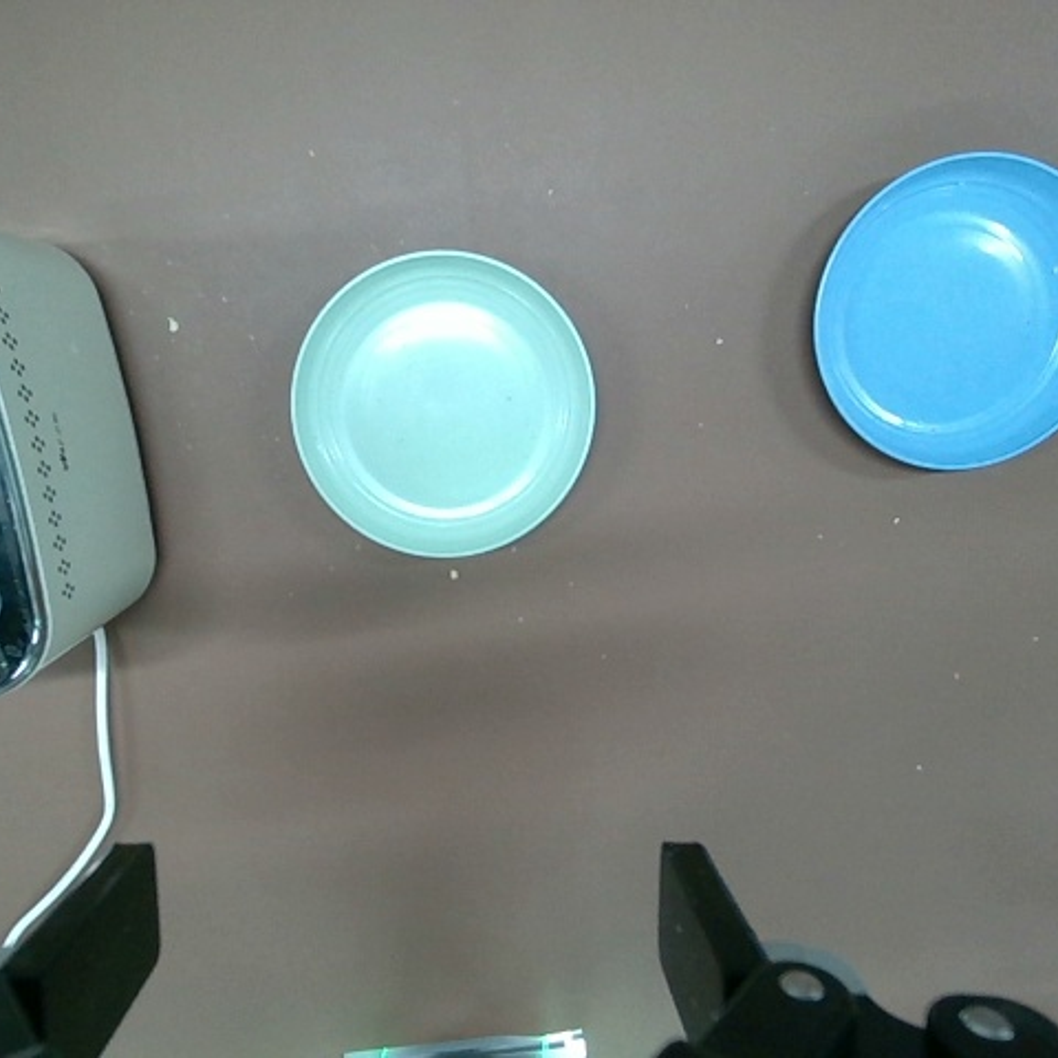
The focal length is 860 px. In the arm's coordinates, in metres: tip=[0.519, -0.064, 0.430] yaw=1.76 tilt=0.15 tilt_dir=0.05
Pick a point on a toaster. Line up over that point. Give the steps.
Toaster: pixel (65, 441)
Going straight down, the gripper lands at: (462, 481)
Error right in the image ~ -0.216 m
Error up in the image ~ 0.046 m
Image right, in the arm's axes = (cos(yaw), sin(yaw)) = (cos(1.76), sin(1.76)) = (-0.188, 0.982)
Image up, in the arm's axes = (-sin(yaw), cos(yaw)) = (-0.982, -0.188)
Move = error right * image right + error up * image up = -0.216 * (-0.188, 0.982) + 0.046 * (-0.982, -0.188) = (-0.005, -0.221) m
Target = tip + move = (0.519, -0.064) + (-0.005, -0.221) = (0.514, -0.285) m
Length of the move = sqrt((-0.005)**2 + (-0.221)**2) = 0.221 m
Already lined up (within 0.02 m)? 0.221 >= 0.02, so no
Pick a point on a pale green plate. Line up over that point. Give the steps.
Pale green plate: pixel (441, 402)
Going straight down, the gripper lands at: (462, 481)
Error right in the image ~ -0.013 m
Error up in the image ~ 0.053 m
Image right, in the arm's axes = (cos(yaw), sin(yaw)) = (cos(1.76), sin(1.76)) = (-0.188, 0.982)
Image up, in the arm's axes = (-sin(yaw), cos(yaw)) = (-0.982, -0.188)
Move = error right * image right + error up * image up = -0.013 * (-0.188, 0.982) + 0.053 * (-0.982, -0.188) = (-0.050, -0.023) m
Target = tip + move = (0.519, -0.064) + (-0.050, -0.023) = (0.469, -0.087) m
Length of the move = sqrt((-0.050)**2 + (-0.023)**2) = 0.055 m
Already lined up (within 0.02 m)? 0.055 >= 0.02, so no
